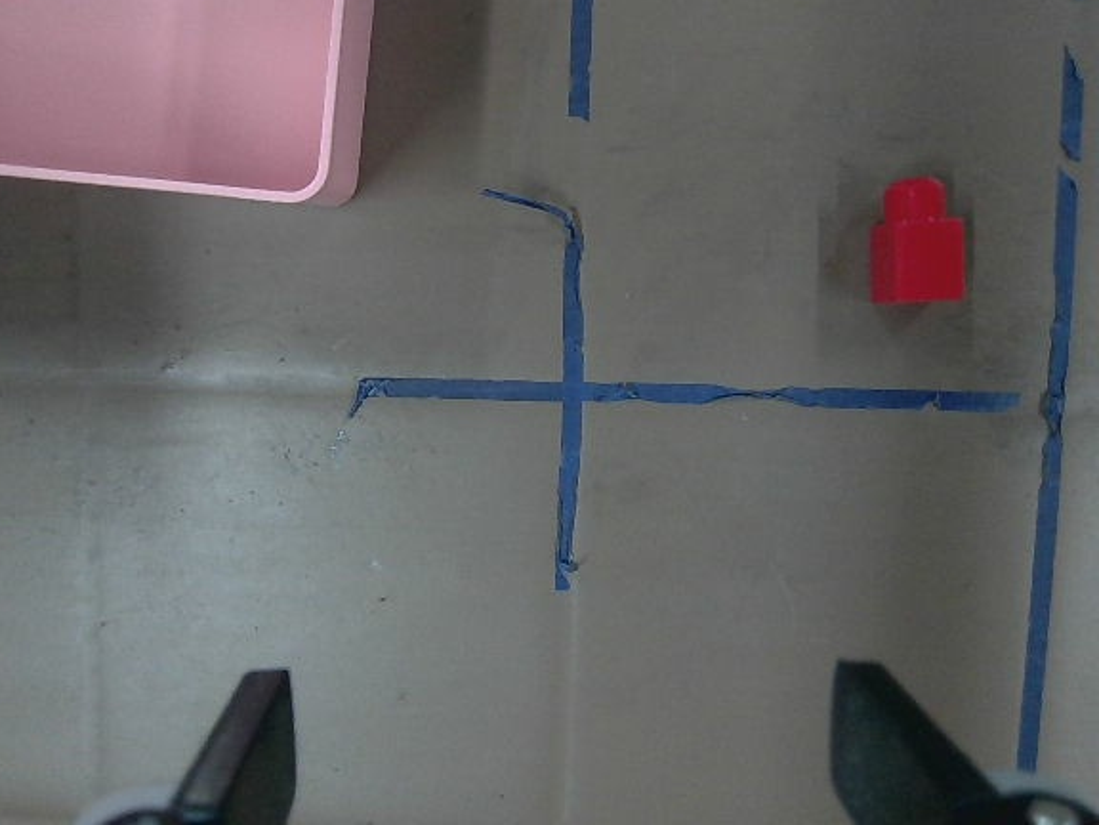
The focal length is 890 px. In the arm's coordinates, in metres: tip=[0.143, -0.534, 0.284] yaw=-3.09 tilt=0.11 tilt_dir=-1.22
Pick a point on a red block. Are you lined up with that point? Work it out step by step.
Red block: at (918, 247)
Going straight down, the gripper lands at: (538, 479)
Error right in the image ≈ 0.176 m
Error up in the image ≈ 0.107 m
Image right, in the arm's axes = (cos(yaw), sin(yaw)) = (cos(-3.09), sin(-3.09)) = (-0.999, -0.052)
Image up, in the arm's axes = (-sin(yaw), cos(yaw)) = (0.052, -0.999)
Move = error right × image right + error up × image up = 0.176 × (-0.999, -0.052) + 0.107 × (0.052, -0.999) = (-0.170, -0.116) m
New position = tip + move = (0.143, -0.534) + (-0.170, -0.116) = (-0.027, -0.650) m
Distance to move = √((-0.170)² + (-0.116)²) = 0.206 m
Lined up (within 0.02 m)? 0.206 ≥ 0.02, so no
